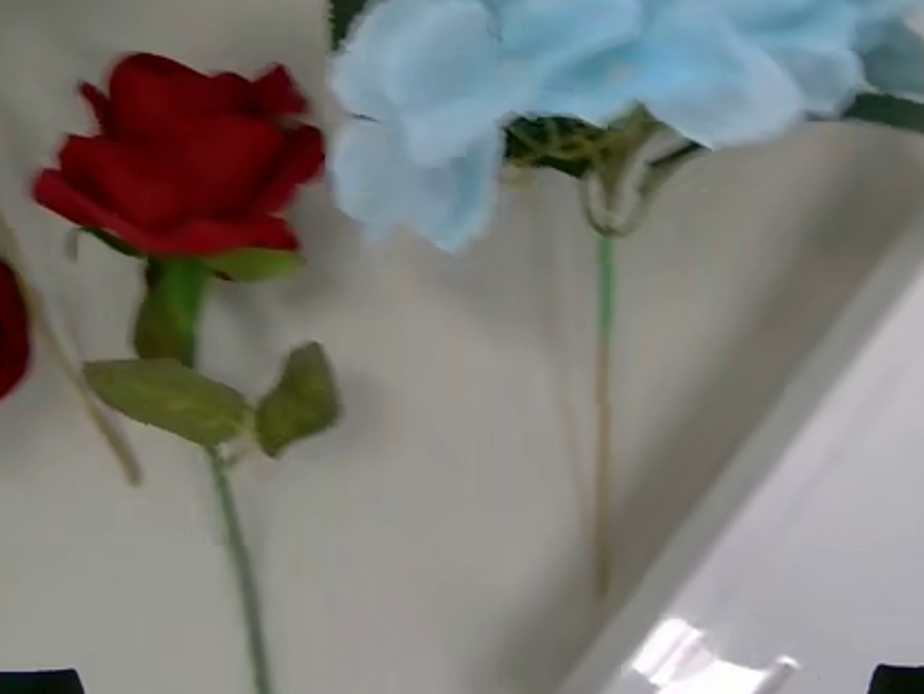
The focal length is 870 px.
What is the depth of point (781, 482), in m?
0.289
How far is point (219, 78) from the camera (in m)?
0.268
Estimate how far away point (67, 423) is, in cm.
36.2
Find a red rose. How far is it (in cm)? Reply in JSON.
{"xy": [162, 158], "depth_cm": 25.8}
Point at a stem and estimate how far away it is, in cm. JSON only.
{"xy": [233, 531], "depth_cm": 36.7}
